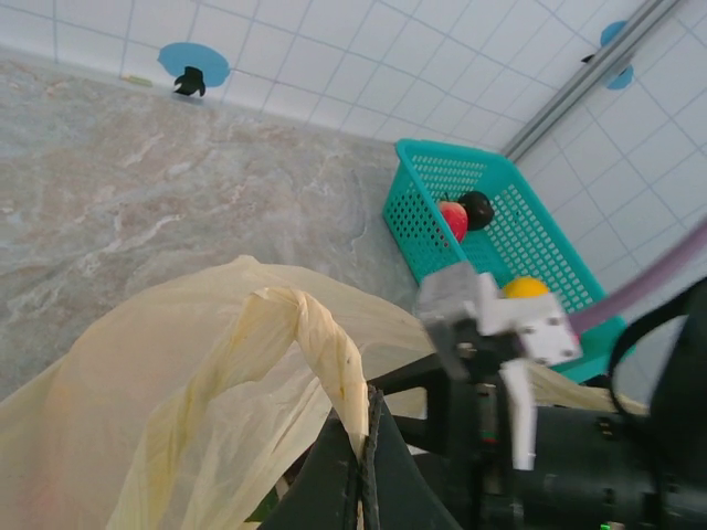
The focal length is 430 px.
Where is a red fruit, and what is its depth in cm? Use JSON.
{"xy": [453, 212], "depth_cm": 63.0}
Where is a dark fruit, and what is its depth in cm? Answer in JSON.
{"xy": [477, 204], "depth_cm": 67.3}
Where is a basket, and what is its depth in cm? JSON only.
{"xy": [524, 243], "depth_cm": 68.0}
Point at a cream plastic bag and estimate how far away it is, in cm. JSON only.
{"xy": [86, 436], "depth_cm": 18.2}
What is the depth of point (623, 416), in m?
0.195
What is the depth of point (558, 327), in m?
0.151
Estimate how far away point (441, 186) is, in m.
0.662
